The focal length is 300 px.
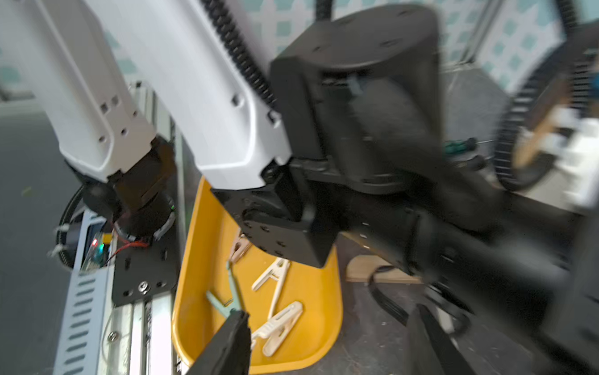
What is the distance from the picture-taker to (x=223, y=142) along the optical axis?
0.511 feet

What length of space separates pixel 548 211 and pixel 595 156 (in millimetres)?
35

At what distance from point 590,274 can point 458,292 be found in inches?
2.09

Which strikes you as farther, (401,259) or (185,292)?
(185,292)

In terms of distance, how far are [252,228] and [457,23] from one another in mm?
757

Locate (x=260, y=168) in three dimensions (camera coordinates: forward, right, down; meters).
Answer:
(0.155, -0.019, -0.010)

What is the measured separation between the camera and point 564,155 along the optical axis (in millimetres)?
129

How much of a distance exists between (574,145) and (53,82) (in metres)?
0.31

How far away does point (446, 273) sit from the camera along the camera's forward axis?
0.427 feet

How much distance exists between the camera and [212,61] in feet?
0.45

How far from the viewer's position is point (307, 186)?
6.30 inches

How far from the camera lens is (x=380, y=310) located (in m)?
0.38

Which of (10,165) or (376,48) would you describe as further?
(10,165)

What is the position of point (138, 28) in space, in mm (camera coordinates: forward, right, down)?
(132, -70, -65)

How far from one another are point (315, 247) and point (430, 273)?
6.2 centimetres

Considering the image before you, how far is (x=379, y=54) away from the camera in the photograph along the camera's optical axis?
0.319 ft

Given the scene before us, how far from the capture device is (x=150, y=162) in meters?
0.32

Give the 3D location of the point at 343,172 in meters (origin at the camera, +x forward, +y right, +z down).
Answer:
(0.138, 0.021, -0.007)

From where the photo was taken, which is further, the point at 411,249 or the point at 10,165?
the point at 10,165

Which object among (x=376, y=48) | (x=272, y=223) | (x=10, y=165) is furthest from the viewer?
(x=10, y=165)

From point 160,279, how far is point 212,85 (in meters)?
0.31

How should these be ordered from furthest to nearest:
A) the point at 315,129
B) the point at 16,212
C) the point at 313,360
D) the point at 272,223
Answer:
the point at 16,212 → the point at 313,360 → the point at 272,223 → the point at 315,129

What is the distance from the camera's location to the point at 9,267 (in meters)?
0.39
